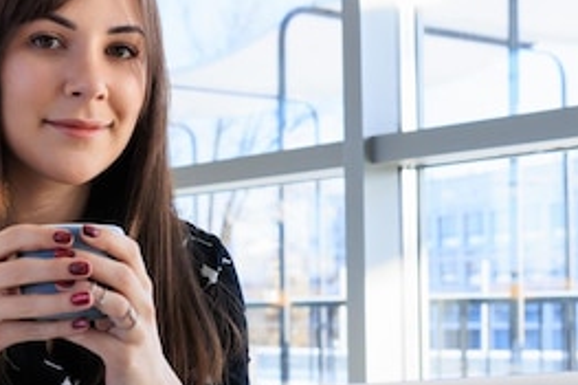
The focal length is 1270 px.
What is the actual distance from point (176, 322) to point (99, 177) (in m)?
0.21

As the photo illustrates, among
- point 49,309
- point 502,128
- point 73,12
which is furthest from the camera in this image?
point 502,128

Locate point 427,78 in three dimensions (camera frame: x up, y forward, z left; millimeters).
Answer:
(198, 2285, -241)

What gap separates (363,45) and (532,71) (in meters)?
0.31

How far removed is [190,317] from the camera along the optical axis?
145 cm

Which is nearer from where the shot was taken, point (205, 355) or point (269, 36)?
point (205, 355)

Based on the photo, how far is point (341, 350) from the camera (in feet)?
7.73

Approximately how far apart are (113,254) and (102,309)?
5 centimetres

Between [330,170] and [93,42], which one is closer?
[93,42]

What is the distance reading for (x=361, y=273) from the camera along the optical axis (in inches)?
87.2

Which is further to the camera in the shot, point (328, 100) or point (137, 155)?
point (328, 100)

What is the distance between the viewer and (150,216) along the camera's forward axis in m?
1.50

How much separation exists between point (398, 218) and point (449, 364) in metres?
0.27

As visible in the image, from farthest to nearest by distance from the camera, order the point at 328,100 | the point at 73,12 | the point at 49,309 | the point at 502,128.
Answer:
the point at 328,100
the point at 502,128
the point at 73,12
the point at 49,309

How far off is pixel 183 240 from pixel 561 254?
2.45ft

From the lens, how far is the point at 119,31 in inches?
55.2

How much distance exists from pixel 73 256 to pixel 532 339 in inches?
47.5

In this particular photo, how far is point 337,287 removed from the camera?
238 centimetres

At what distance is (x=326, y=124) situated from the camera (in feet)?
7.96

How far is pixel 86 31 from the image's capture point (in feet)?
4.51

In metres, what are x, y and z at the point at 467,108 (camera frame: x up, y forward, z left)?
(0.14, 2.21, -0.30)

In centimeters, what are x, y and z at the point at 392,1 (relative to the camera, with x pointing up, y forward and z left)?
(33, 228, -18)

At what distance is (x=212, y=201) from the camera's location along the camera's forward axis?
2.69 metres
